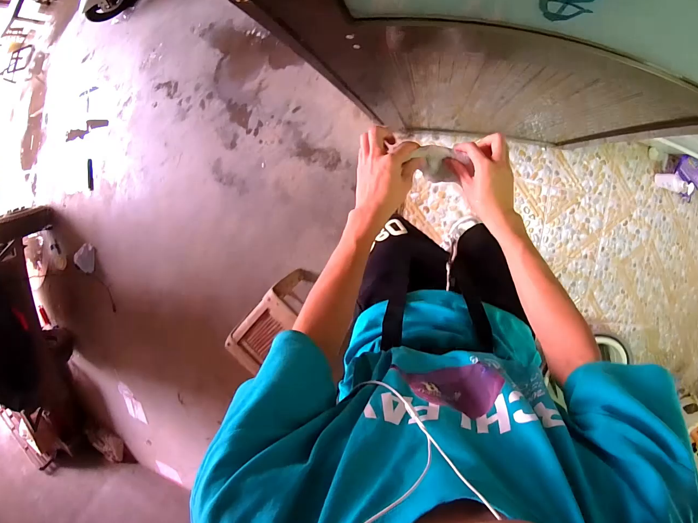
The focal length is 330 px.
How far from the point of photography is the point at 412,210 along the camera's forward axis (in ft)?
4.14

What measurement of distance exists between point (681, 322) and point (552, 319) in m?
1.52

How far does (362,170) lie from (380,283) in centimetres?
23.8

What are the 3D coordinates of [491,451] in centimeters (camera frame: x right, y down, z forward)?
(10.7, 15.3, 21.5)

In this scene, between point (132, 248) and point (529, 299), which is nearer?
point (529, 299)

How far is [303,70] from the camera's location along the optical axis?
121.5cm

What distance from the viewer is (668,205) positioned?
93.4 cm

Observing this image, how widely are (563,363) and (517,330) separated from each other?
0.582ft

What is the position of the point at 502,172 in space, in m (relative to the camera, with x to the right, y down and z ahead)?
(0.217, -0.132, 0.430)

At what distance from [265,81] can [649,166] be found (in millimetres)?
1694

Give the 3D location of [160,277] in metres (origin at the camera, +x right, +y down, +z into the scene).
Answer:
(-1.030, 0.080, 1.591)

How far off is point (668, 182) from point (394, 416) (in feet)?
4.65

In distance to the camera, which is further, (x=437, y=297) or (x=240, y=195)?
(x=240, y=195)

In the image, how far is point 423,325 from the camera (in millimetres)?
512

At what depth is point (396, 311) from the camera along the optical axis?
53.6 centimetres

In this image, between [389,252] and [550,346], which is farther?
[389,252]

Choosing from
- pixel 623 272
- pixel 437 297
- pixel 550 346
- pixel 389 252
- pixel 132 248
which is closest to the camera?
pixel 550 346

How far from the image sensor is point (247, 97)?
130.0 centimetres

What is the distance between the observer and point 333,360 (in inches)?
17.24

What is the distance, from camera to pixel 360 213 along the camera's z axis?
1.546 ft

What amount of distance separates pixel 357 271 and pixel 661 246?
1464mm

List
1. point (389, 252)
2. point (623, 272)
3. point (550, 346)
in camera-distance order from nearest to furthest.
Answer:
point (550, 346), point (389, 252), point (623, 272)

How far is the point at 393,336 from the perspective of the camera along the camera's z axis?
1.611 feet
